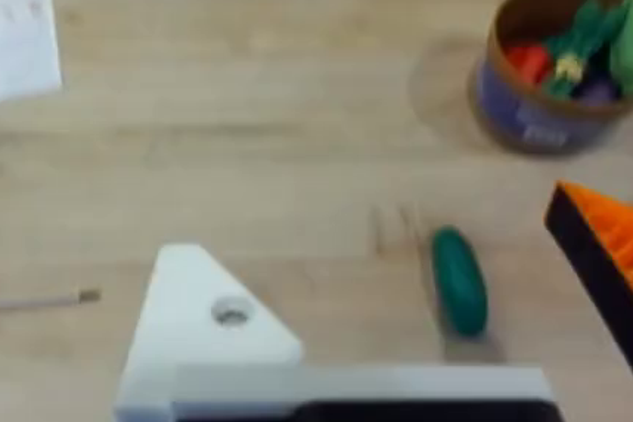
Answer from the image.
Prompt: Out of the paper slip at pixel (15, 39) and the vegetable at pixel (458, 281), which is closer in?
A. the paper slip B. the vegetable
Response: B

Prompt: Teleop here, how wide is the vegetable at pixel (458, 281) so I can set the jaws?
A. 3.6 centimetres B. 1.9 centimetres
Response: A

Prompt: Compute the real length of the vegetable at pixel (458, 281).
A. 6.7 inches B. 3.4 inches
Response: B

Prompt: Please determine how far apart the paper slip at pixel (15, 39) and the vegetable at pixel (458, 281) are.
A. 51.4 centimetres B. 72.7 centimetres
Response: A

